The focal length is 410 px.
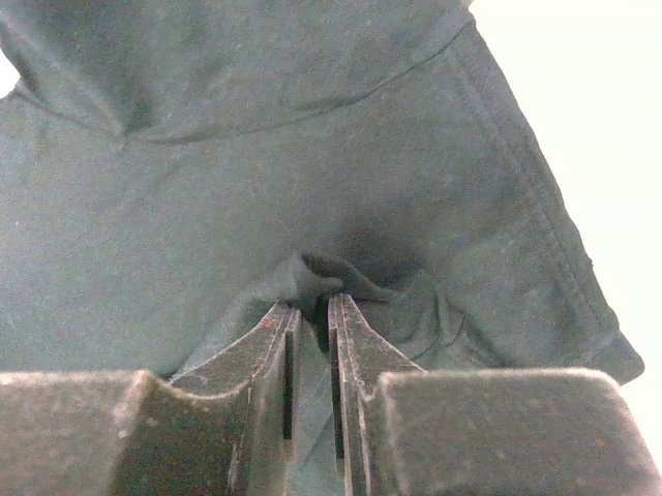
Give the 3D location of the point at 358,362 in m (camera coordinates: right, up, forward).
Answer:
(0.005, -0.023, 0.083)

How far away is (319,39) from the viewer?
17.0 cm

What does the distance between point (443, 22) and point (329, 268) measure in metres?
0.106

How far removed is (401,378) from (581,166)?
0.166m

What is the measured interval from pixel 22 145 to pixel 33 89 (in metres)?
0.034

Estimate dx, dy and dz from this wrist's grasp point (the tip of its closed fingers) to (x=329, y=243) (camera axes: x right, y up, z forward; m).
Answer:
(0.004, 0.023, 0.053)

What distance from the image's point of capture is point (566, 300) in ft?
0.605

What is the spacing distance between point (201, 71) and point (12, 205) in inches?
6.05

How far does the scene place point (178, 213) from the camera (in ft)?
0.710

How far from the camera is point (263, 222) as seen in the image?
207mm

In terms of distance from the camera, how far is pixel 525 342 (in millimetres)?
195

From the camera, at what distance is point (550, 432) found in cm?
3.1

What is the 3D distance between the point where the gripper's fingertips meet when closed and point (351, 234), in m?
0.058

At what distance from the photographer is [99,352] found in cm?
27.0

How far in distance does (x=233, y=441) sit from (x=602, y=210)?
174 millimetres

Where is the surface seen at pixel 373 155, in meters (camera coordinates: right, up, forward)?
(0.018, 0.042, 0.182)

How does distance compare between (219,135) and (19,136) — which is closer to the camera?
(219,135)

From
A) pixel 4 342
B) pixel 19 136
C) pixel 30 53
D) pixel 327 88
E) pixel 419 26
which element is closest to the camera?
pixel 419 26

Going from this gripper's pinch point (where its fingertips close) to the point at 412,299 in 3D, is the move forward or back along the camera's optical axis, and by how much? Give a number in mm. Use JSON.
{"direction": "forward", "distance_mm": 39}

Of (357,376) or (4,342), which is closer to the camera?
(357,376)

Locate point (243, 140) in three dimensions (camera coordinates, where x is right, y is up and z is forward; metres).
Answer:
(-0.043, 0.053, 0.193)

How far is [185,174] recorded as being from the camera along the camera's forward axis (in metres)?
0.207

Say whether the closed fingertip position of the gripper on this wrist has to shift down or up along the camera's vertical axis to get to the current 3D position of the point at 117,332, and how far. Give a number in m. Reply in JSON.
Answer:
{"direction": "down", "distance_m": 0.033}

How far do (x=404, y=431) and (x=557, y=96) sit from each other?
16.7 centimetres

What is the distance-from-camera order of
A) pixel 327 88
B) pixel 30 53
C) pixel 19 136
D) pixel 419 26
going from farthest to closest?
pixel 19 136
pixel 30 53
pixel 327 88
pixel 419 26

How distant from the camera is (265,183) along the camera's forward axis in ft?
0.651
